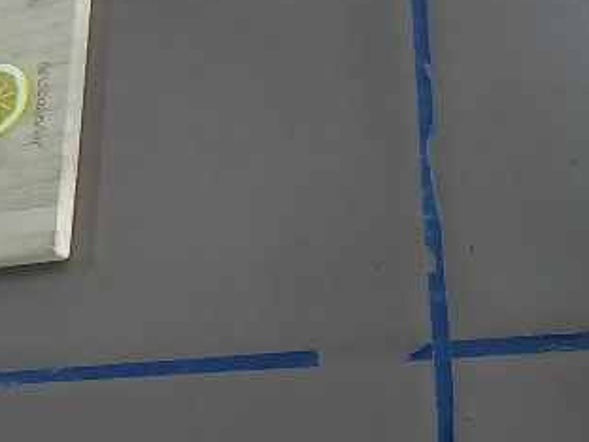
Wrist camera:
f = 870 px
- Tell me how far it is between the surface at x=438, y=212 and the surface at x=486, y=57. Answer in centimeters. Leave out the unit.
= 10.1
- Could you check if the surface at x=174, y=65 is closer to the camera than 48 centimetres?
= no
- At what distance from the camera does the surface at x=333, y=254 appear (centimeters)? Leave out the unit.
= 54.1
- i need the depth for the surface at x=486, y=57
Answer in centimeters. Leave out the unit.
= 54.6
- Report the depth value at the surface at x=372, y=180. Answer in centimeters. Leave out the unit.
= 54.7
